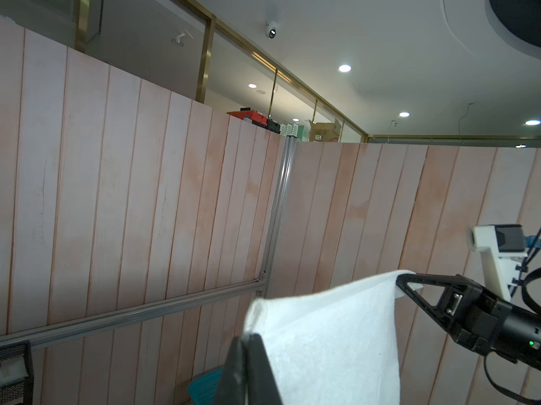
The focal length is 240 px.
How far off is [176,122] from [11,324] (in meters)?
0.551

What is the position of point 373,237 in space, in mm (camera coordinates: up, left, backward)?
(-104, -316, -797)

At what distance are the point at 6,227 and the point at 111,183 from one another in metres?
0.199

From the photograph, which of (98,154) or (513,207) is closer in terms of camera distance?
(98,154)

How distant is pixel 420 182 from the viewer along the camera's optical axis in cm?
73.6

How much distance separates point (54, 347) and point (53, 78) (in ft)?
1.804

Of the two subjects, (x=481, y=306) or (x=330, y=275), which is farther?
(x=330, y=275)

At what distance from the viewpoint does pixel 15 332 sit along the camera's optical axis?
44.6 cm

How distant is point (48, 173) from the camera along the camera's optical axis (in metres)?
0.452

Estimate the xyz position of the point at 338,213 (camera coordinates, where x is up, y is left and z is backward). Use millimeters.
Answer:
(-37, -230, -873)

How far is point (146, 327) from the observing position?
0.676m

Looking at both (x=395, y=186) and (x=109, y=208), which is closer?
(x=109, y=208)

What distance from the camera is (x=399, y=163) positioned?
76.9 cm

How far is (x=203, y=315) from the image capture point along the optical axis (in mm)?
829

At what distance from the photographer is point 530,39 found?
1.944 m

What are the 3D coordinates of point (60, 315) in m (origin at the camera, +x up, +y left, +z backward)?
(-0.240, 0.480, -0.504)

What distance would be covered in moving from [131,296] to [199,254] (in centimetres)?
22.5

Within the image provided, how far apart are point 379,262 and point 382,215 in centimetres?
13.6

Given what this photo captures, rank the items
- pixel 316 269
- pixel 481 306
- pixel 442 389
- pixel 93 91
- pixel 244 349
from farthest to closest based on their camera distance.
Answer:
1. pixel 316 269
2. pixel 442 389
3. pixel 93 91
4. pixel 481 306
5. pixel 244 349

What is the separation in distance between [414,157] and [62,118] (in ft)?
2.883

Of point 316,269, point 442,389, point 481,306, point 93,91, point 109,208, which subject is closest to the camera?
point 481,306

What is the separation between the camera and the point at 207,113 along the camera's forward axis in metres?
0.711

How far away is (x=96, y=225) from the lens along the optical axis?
534 mm
